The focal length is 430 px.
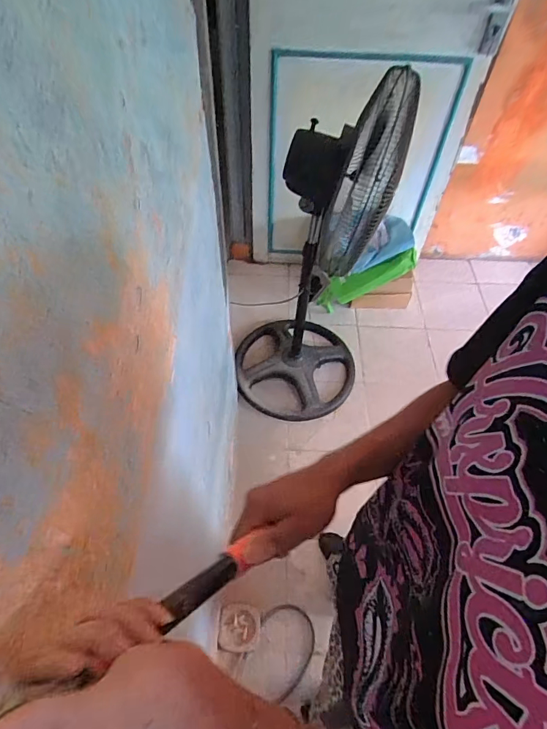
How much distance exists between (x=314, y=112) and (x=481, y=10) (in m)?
0.576

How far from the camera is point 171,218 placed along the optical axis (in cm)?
53.1

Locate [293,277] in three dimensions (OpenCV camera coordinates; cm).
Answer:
(9.9, -43.2, 213.7)

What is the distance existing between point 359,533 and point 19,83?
0.505m

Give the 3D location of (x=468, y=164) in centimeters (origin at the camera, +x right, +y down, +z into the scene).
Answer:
(78.2, -80.1, 172.9)

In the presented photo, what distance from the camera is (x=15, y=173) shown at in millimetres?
215

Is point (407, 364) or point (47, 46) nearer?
point (47, 46)

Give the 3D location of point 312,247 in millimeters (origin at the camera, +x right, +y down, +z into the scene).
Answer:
(116, -344, 1266)

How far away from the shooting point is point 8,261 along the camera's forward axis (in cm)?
21.3

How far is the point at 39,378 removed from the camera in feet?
0.807

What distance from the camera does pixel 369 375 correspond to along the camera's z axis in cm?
174.1

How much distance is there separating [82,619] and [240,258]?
1947mm

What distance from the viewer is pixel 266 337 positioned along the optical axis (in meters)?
1.815

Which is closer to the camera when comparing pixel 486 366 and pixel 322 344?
pixel 486 366

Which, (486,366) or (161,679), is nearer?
(161,679)

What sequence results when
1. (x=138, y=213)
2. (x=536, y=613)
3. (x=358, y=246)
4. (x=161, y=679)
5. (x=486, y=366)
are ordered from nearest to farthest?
(x=536, y=613) → (x=161, y=679) → (x=486, y=366) → (x=138, y=213) → (x=358, y=246)

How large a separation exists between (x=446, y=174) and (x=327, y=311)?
71.9 centimetres

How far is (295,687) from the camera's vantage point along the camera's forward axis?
111.4 centimetres

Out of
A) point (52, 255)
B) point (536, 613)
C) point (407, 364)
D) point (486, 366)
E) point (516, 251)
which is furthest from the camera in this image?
point (516, 251)

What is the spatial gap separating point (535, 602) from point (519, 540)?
3.2 cm

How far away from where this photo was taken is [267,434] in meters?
1.566

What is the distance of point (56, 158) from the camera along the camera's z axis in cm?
25.3

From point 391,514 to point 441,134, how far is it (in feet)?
5.231
